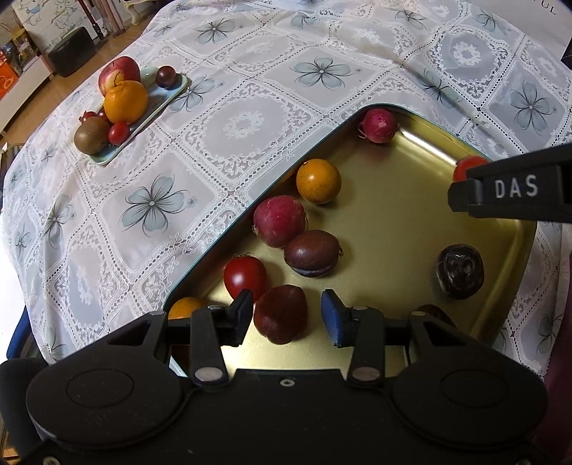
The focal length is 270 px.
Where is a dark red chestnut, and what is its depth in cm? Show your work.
Location: (281, 314)
Edge pixels: (274, 287), (288, 343)
Span in pixels = √((288 − 274)² + (343 − 287)²) = 58 px
Actual span ≈ 4.1 cm
Distance = focal length × actual span / span in pixels = 270 × 4.1 / 58 = 19.1 cm
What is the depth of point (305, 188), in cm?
21.7
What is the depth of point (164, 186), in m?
0.27
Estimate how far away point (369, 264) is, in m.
0.21
